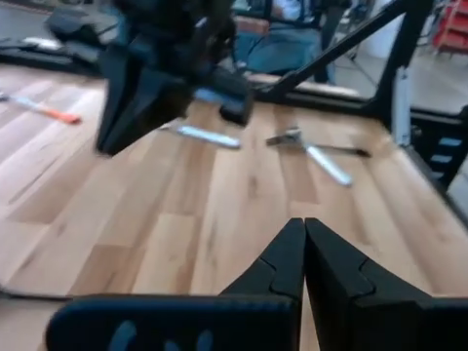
Horizontally, the white handle @ column 331, row 167 is offset from the gripper to the right.
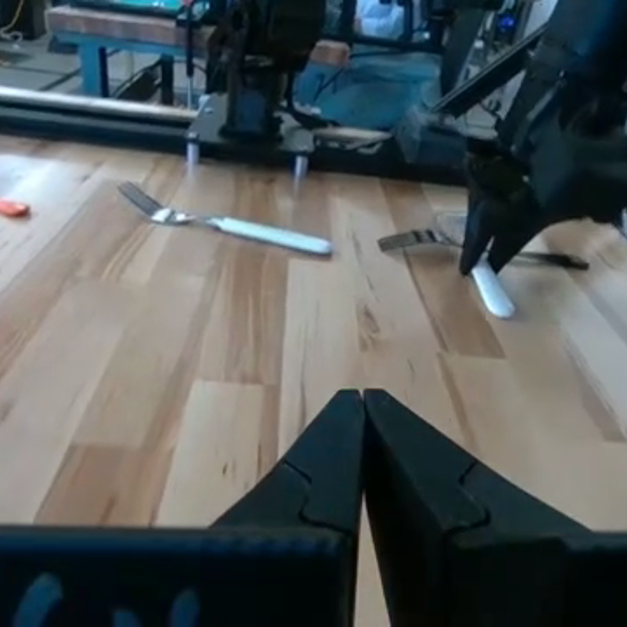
Horizontally, the long handle @ column 0, row 206 is offset from the gripper to the left.
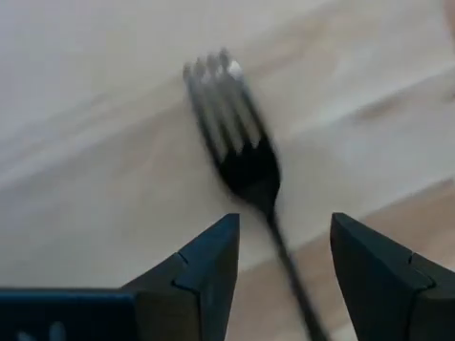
Horizontally, the black fork @ column 238, row 144 is offset from the gripper to the left.
